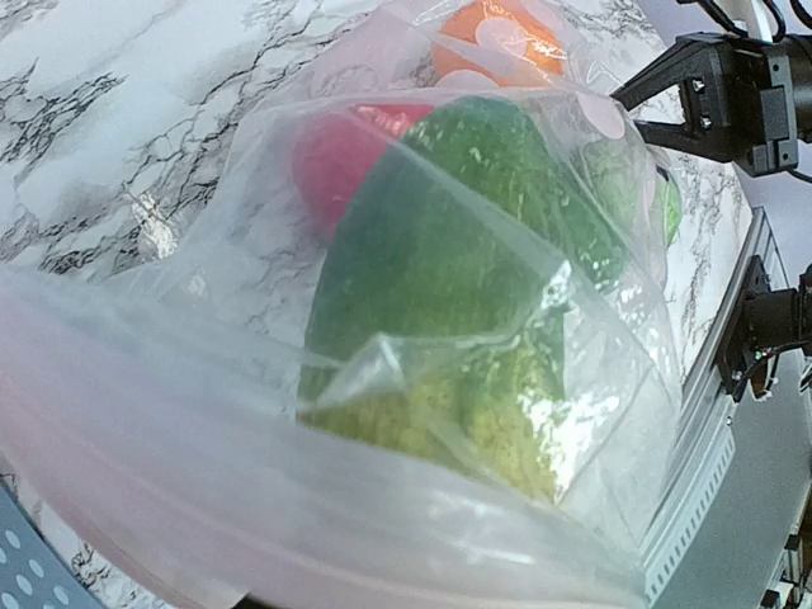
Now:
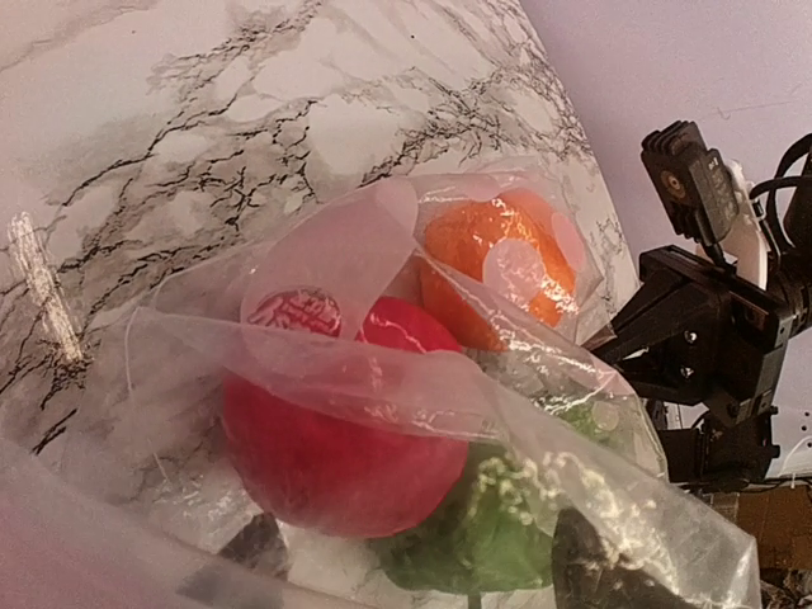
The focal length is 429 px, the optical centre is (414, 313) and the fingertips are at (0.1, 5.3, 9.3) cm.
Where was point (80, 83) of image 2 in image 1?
[195, 32]
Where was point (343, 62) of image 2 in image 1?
out of view
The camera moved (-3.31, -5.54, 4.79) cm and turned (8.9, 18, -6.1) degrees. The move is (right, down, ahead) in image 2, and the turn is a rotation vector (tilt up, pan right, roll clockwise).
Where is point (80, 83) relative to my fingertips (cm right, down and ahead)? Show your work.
Same point in image 1: (195, 32)
Lens distortion: too large to triangulate
Estimated depth ≈ 10.6 cm
Right of the camera ≈ -12.0 cm
Down from the camera ≈ -8.3 cm
Offset = (right, down, depth) - fingertips = (-12.0, -8.3, 10.6) - (0.1, 5.3, 9.3) = (-12.1, -13.6, 1.3) cm
Between the fingers? no
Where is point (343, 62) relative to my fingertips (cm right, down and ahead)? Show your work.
Same point in image 1: out of view, so can't triangulate
Estimated depth ≈ 20.1 cm
Right of the camera ≈ -3.8 cm
Down from the camera ≈ -13.4 cm
Offset = (right, down, depth) - fingertips = (-3.8, -13.4, 20.1) - (0.1, 5.3, 9.3) = (-3.9, -18.7, 10.8) cm
Between the fingers? no
